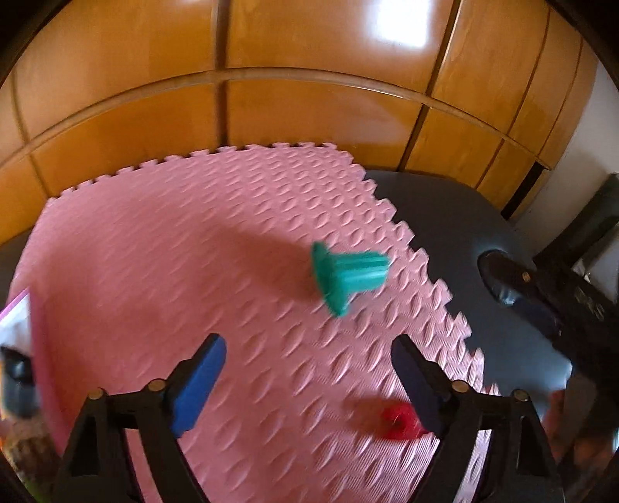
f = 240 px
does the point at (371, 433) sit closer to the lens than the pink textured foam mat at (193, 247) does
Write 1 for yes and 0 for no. 1
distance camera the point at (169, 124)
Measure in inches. approximately 10.5 inches
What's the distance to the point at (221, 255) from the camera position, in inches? approximately 8.6 inches
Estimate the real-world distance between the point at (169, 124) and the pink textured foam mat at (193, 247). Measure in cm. approximately 22.9 centimetres
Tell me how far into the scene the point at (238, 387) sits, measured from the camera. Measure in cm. approximately 15.4 centimetres
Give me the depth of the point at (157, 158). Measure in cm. approximately 30.3 centimetres
